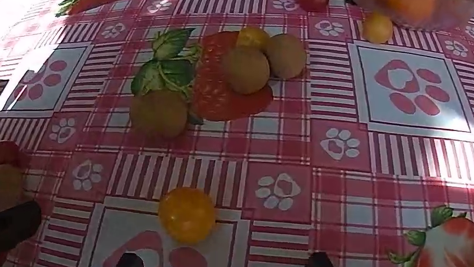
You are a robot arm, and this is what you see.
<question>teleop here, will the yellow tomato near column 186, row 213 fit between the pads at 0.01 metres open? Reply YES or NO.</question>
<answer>NO</answer>
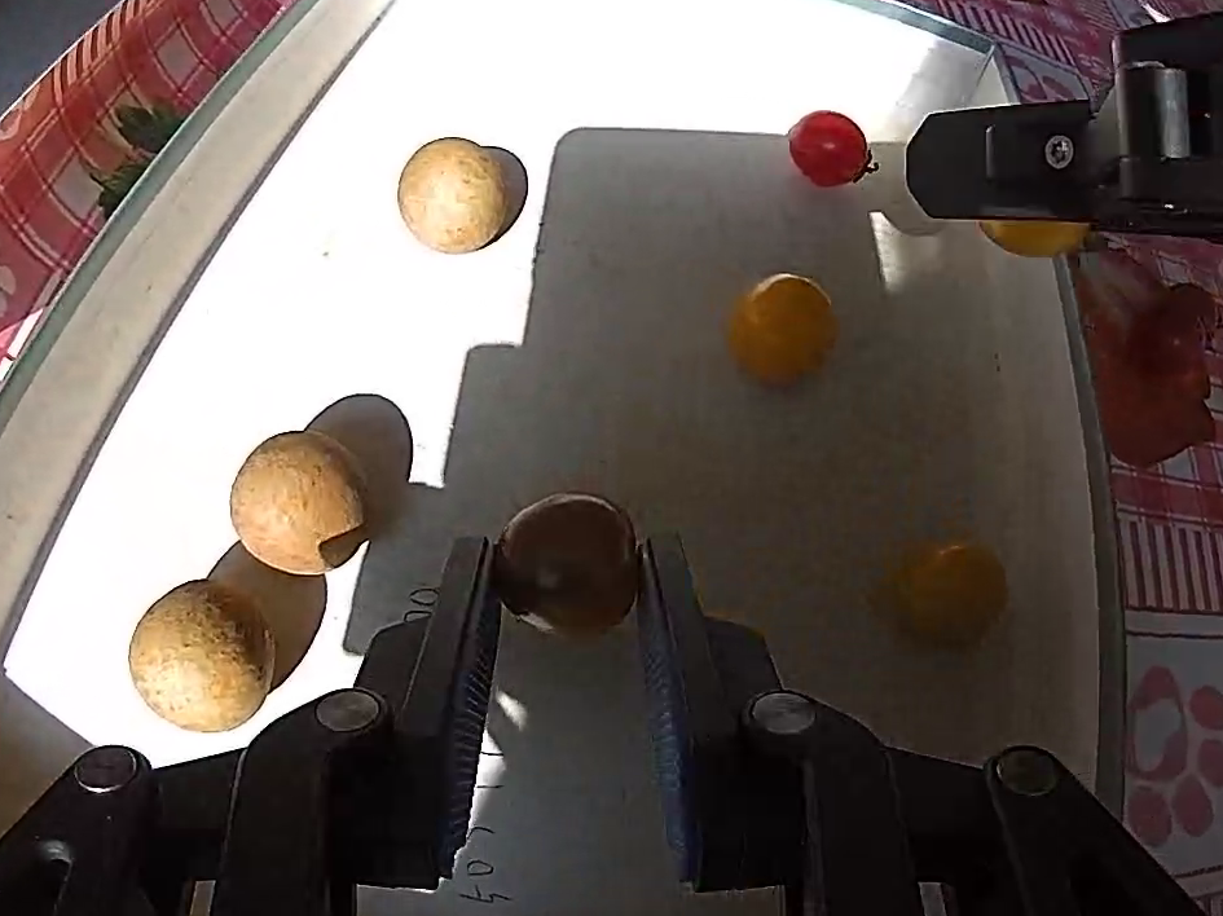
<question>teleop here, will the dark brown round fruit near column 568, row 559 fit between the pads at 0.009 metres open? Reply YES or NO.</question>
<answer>NO</answer>
